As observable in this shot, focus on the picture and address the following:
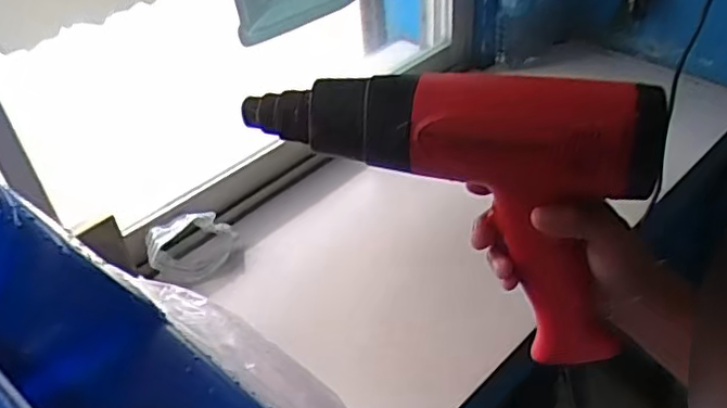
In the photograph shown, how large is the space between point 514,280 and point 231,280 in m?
0.536

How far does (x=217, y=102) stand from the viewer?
3.062ft

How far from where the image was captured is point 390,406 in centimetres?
78.9

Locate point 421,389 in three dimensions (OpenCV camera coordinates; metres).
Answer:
(0.068, 0.216, 0.788)

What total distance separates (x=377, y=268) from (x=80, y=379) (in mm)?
597

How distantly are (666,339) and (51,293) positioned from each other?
38.5 centimetres

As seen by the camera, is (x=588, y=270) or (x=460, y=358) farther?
(x=460, y=358)

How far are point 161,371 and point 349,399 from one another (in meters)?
0.520

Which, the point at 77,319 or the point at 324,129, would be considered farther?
the point at 324,129

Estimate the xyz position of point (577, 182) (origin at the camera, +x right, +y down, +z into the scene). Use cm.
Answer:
(12.9, -1.3, 40.5)

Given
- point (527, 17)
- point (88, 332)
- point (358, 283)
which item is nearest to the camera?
point (88, 332)

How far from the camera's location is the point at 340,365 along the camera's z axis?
772 millimetres

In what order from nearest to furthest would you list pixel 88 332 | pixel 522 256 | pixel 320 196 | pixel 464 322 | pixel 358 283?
pixel 88 332 → pixel 522 256 → pixel 464 322 → pixel 358 283 → pixel 320 196

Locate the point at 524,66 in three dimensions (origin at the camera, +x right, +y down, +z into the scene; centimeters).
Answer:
(29.1, -24.8, 121.7)

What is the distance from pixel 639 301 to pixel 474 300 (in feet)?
1.054

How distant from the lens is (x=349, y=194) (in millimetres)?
974

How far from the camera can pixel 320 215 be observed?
38.78 inches

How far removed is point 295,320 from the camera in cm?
83.7

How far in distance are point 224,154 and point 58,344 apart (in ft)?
2.606

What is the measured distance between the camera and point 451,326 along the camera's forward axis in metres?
0.770

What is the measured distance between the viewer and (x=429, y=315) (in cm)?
77.0

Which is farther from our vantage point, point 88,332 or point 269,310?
point 269,310

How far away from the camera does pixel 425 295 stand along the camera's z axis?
2.574 ft
